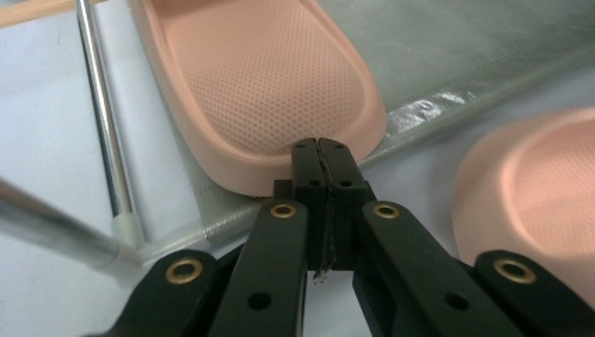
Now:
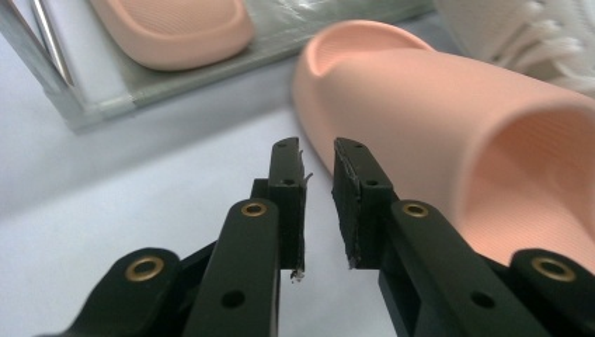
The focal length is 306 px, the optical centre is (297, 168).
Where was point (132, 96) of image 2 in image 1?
[206, 230]
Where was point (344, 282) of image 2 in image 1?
out of view
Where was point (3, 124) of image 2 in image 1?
[48, 268]
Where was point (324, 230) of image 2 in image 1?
out of view
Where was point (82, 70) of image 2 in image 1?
[143, 174]
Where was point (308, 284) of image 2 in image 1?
out of view
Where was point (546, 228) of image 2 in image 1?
out of view
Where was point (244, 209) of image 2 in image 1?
on the gripper
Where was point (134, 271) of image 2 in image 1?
on the gripper
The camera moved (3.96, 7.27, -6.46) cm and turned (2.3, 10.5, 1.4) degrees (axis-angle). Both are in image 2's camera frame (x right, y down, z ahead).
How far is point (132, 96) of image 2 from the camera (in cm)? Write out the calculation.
In image 1: (206, 230)
Lens distortion: small
With the camera's turn undone = (206, 230) rotated by (-2.3, -10.5, -1.4) degrees = (141, 251)
Disparity in y = 251 - 96 = 155 px
Pixels from centre = 251 - 168 = 83 px
Depth = (focal length * move down - pixels from centre * move ahead) / disparity = (306 * 7.27 - 83 * (-6.46)) / 155 = (2224.62 - (-536.18)) / 155 = 2760.8 / 155 = 17.8 cm
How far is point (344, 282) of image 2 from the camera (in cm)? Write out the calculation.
In image 1: out of view, so can't triangulate
Depth ≈ 14.2 cm
